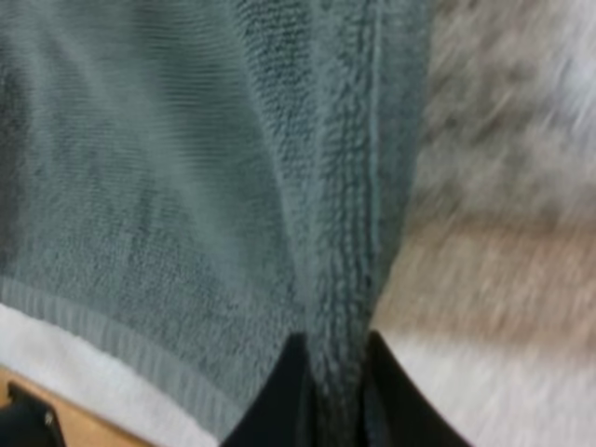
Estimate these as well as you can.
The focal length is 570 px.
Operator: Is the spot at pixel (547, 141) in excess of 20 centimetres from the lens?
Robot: no
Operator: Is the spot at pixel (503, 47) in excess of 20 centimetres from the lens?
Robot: no
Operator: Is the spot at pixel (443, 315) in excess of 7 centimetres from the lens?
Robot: yes
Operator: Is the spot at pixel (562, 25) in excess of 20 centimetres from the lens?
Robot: no
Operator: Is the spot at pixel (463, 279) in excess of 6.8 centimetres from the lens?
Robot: yes
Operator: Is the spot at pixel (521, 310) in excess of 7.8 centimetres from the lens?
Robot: yes
